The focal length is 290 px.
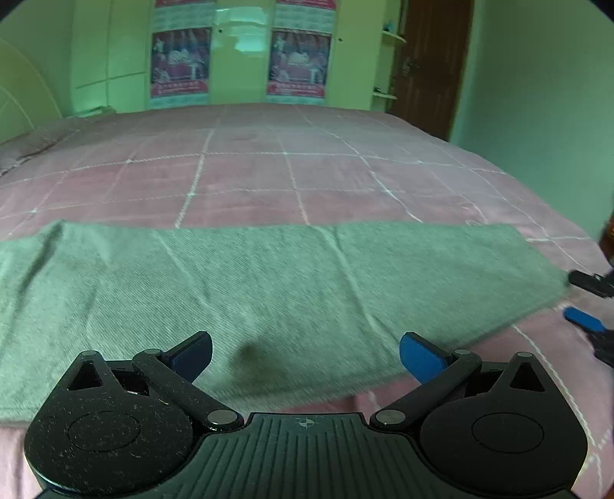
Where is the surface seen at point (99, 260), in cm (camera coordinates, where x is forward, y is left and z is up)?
(23.4, 21.0, 0.7)

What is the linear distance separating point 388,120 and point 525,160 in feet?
5.601

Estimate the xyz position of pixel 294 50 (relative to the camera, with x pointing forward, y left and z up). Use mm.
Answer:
(1440, 81, 1366)

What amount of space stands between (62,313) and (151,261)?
0.331 ft

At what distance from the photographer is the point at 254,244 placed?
0.276 meters

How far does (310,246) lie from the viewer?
11.16 inches

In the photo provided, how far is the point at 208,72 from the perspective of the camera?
1.405 metres

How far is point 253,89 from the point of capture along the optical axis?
155.4 centimetres

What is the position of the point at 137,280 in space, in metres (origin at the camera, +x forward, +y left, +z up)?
(0.220, 0.148, -0.011)

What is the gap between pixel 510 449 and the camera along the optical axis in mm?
41

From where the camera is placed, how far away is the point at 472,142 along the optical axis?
2341 mm

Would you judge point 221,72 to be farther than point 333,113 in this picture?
Yes

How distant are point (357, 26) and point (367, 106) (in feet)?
1.990

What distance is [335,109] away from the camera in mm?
1142

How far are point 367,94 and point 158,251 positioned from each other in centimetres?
196.5

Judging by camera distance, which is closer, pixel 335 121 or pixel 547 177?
pixel 335 121

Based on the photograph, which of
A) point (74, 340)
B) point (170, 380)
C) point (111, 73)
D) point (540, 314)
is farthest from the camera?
point (111, 73)

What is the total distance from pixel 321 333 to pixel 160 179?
376 millimetres

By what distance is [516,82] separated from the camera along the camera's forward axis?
63.90 inches

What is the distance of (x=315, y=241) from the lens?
0.291 m

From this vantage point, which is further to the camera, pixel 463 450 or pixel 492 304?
pixel 492 304

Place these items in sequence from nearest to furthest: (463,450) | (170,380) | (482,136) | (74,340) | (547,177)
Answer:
1. (463,450)
2. (170,380)
3. (74,340)
4. (547,177)
5. (482,136)

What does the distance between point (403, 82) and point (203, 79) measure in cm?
167.2
